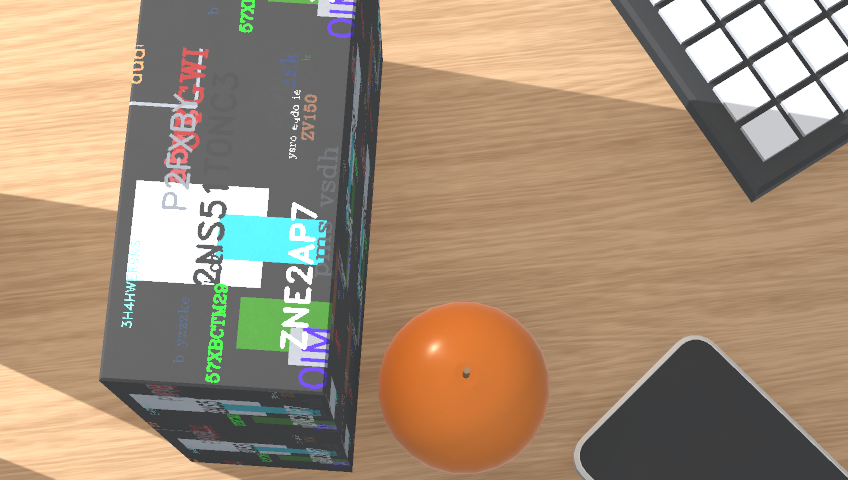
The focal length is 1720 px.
What's the distance to the box @ (246, 228) from the camera position?
Answer: 47.2 cm
Let me check the distance from the box @ (246, 228) to point (702, 112).
Answer: 25.9 cm
How far away does point (702, 112) sit from the point where this was shot?
Answer: 67.2 cm
Identify the one closer to the camera: point (599, 428) or point (328, 130).
Answer: point (328, 130)
